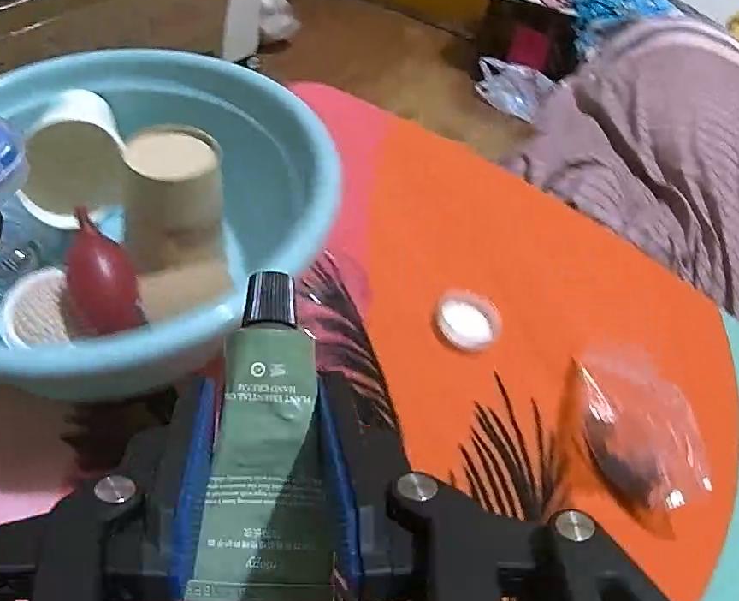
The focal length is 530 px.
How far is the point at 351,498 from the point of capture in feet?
0.277

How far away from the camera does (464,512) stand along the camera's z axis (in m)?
0.080

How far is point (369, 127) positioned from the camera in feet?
1.585

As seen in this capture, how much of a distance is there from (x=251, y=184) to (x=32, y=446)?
208mm

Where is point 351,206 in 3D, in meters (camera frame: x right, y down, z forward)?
(-0.014, -0.072, 0.400)

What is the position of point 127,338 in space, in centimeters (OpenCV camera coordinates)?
(-8.6, 1.5, 17.4)

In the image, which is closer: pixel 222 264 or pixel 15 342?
pixel 15 342

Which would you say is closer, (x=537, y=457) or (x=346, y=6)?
(x=537, y=457)

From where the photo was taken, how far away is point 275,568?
0.312 feet

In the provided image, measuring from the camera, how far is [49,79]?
29.7 cm

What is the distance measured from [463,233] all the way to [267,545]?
0.339m

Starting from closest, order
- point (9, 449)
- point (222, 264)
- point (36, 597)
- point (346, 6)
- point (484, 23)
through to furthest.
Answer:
point (36, 597)
point (9, 449)
point (222, 264)
point (484, 23)
point (346, 6)

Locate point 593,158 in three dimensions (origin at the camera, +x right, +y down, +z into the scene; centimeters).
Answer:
(28.1, -16.3, 58.8)

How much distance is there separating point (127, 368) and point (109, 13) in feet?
3.215

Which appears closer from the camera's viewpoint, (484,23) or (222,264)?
(222,264)

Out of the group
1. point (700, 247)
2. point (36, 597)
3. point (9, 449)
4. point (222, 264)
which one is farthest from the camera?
point (700, 247)

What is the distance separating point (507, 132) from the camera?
1715mm

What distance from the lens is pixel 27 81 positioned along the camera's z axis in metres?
0.287

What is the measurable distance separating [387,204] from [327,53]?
5.611 feet

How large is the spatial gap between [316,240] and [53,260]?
0.603 feet

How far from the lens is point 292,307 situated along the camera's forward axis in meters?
0.127

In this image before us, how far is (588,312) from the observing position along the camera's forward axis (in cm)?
37.9

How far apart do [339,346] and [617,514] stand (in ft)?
0.671
